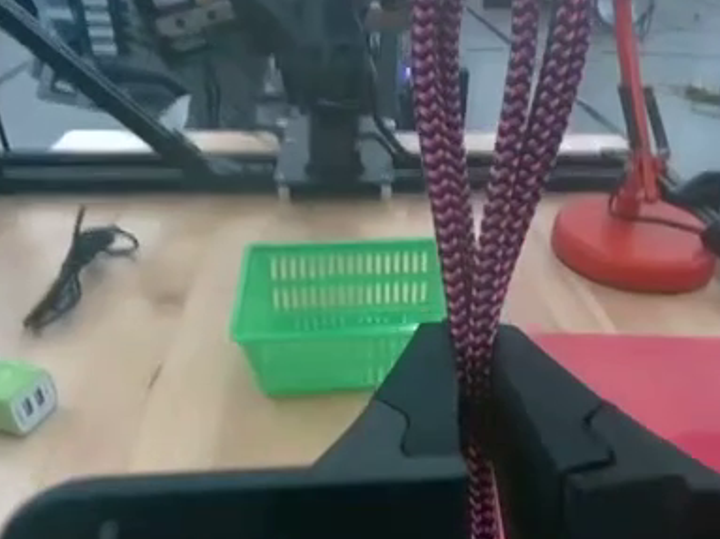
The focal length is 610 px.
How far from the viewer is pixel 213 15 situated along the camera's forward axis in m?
0.40

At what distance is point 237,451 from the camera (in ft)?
1.18

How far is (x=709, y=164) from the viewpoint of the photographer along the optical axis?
3.17 m

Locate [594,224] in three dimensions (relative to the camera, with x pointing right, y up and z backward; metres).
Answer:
(0.217, 0.042, -0.543)

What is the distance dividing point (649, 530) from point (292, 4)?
413 mm

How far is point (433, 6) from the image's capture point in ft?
0.28

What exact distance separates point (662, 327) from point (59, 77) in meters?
0.59

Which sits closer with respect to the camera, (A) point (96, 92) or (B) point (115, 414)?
(B) point (115, 414)

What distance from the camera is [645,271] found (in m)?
0.49

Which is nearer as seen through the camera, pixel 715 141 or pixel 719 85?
pixel 715 141

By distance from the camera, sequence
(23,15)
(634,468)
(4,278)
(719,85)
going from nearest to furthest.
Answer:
1. (634,468)
2. (4,278)
3. (23,15)
4. (719,85)

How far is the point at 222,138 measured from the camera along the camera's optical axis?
780mm

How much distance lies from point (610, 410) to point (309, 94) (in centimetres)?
58.3

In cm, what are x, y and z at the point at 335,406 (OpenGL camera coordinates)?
(-1.4, -8.7, -38.9)

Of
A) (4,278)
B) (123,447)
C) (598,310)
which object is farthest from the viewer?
(4,278)

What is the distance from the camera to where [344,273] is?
1.509 ft

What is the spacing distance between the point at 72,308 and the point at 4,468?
156 millimetres

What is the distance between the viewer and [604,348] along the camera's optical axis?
0.34m

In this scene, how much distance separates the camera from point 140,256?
0.55 meters

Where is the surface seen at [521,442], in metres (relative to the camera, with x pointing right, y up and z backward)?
(0.020, -0.021, -0.072)

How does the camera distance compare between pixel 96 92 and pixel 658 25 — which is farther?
pixel 658 25

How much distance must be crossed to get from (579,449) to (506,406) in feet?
0.05

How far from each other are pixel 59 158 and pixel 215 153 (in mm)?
168
